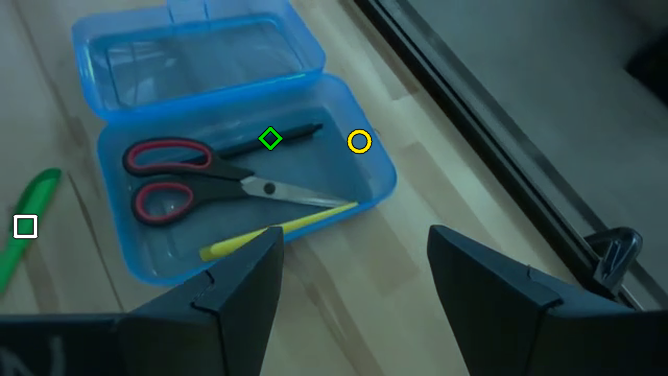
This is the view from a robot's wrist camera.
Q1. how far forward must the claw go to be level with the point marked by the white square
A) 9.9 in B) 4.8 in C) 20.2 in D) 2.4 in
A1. B) 4.8 in

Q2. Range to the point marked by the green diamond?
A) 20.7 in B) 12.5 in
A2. B) 12.5 in

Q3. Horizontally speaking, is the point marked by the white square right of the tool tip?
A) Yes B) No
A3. B) No

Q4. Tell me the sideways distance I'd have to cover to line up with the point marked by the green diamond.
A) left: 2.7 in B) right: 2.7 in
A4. A) left: 2.7 in

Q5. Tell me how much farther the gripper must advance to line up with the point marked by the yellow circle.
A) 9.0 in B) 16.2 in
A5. A) 9.0 in

